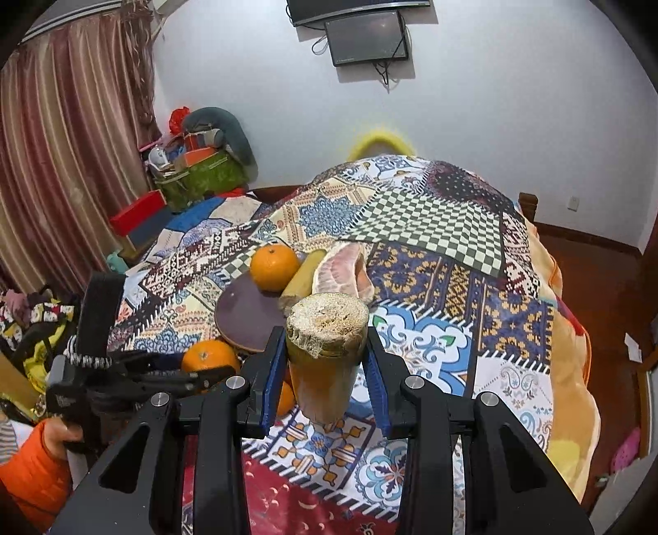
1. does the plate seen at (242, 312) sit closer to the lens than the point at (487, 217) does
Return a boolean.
true
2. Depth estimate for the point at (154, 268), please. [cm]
Estimated at 45.5 centimetres.
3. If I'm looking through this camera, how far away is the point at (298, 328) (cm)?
It's 9.9 centimetres away.
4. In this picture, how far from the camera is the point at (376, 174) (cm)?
It's roughly 54.2 centimetres from the lens.
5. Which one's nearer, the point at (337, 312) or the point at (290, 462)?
Going with the point at (337, 312).
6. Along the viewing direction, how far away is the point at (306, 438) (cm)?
The depth is 17.7 centimetres.
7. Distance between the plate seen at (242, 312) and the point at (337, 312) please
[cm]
Straight line: 23.1 centimetres.
